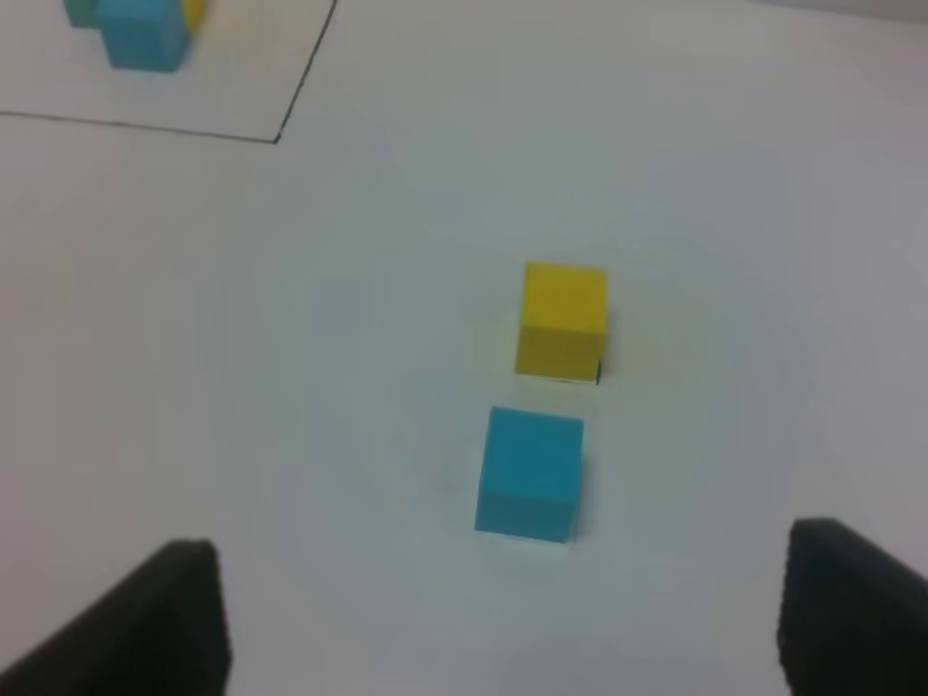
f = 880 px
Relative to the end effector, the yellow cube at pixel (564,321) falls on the right.
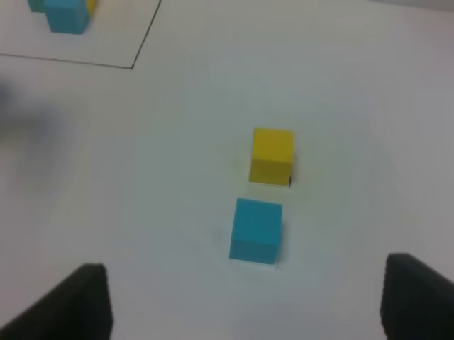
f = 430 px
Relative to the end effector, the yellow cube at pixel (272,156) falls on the right.
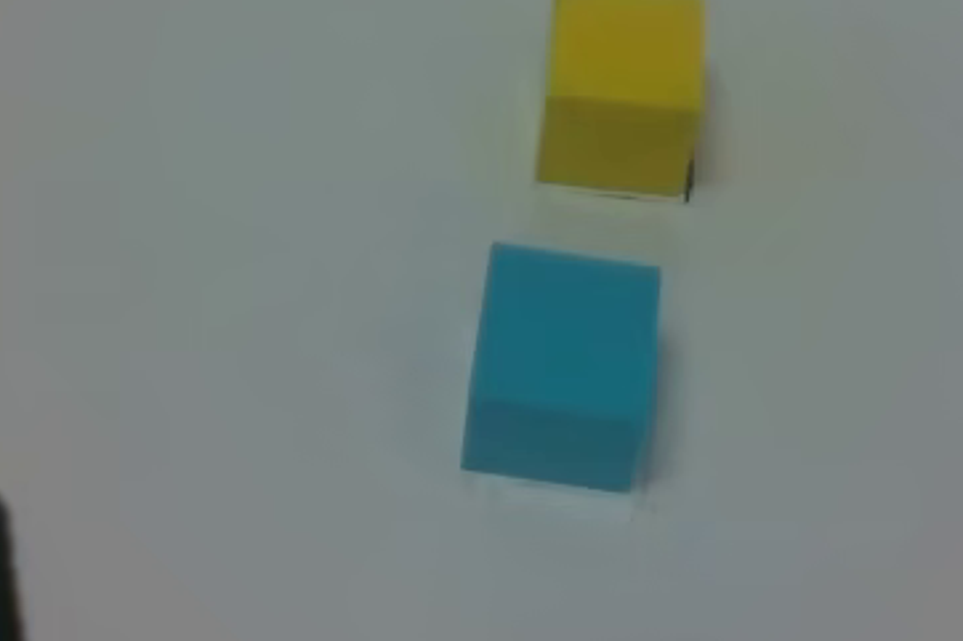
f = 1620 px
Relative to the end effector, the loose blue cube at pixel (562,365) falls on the right.
